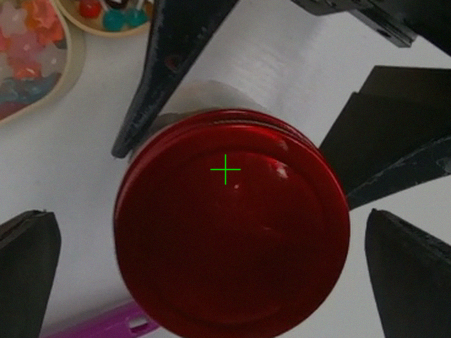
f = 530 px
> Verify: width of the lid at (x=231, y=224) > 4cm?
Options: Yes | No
Yes
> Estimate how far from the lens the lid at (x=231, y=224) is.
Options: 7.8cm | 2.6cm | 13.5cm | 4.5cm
13.5cm
